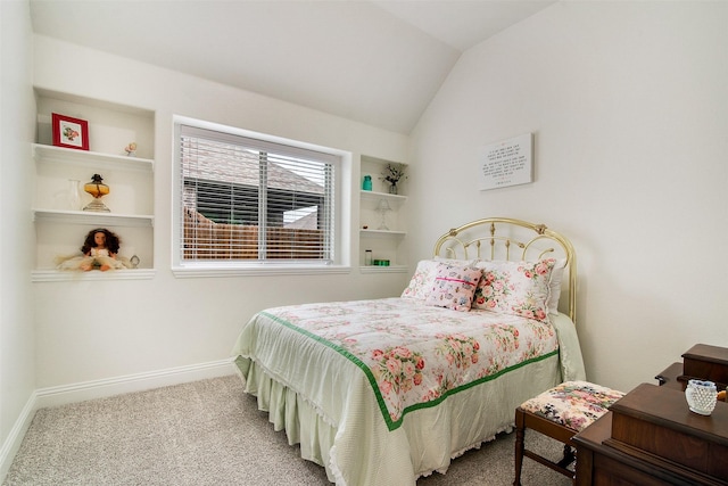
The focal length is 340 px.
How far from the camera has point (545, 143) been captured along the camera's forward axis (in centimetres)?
279

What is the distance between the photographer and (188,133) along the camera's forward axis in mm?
2988

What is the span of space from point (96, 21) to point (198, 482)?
287 cm

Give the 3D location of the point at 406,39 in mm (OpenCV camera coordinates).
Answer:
(390, -1864, 3150)

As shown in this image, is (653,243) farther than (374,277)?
No

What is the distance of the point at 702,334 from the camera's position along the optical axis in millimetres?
2027

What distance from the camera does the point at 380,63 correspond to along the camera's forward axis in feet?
10.8

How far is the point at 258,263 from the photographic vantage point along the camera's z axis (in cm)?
338

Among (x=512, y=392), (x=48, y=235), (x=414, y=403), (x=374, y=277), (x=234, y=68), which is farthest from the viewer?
(x=374, y=277)

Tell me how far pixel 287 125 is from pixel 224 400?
7.85 ft

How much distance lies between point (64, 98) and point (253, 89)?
1.34 m

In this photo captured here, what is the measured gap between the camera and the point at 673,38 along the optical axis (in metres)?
2.14

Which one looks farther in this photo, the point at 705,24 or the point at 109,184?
the point at 109,184

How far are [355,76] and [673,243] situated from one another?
2.81 metres

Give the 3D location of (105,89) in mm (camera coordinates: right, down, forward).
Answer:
(-1847, -1096, 2457)

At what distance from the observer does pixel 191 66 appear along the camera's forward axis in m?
2.73

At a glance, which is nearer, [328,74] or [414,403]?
[414,403]

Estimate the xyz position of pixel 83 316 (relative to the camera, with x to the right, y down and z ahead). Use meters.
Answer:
(-1.96, 0.52, 2.40)

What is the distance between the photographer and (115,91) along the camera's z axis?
2490 millimetres

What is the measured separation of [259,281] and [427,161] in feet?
7.25

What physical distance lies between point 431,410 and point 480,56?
3180mm

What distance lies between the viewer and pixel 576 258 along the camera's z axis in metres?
2.58

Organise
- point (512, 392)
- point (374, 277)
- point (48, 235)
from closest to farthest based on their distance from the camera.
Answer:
point (512, 392), point (48, 235), point (374, 277)
